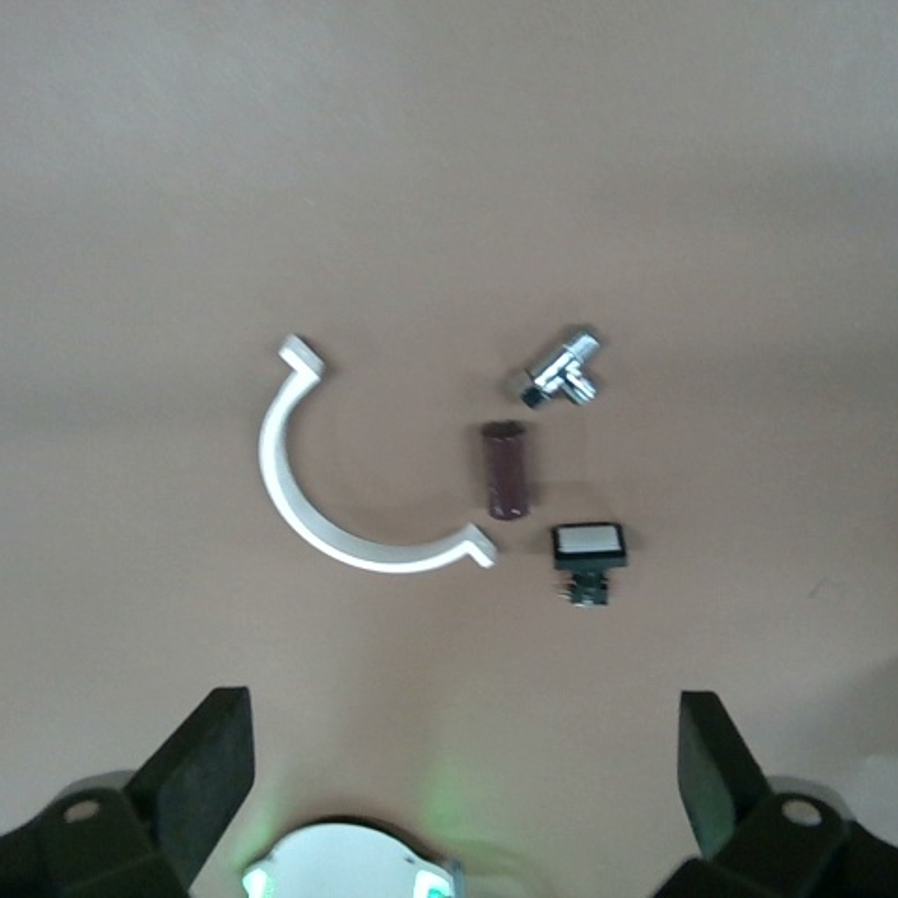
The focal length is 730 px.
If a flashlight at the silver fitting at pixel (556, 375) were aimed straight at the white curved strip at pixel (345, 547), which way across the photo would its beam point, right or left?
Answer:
left
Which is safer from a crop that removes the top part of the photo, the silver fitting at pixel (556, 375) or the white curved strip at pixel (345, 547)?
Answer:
the white curved strip
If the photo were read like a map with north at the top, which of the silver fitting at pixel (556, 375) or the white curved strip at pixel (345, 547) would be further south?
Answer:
the white curved strip
